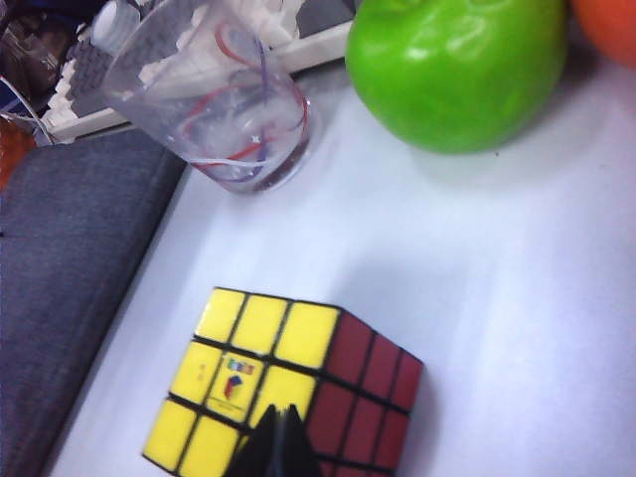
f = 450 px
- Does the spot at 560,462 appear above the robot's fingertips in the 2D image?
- no
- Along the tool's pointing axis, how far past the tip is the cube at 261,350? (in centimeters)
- 3.4 centimeters
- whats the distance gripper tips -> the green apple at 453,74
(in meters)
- 0.118 meters
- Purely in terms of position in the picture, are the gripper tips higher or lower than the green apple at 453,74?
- lower
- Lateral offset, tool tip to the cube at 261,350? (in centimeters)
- left 1.0 centimeters
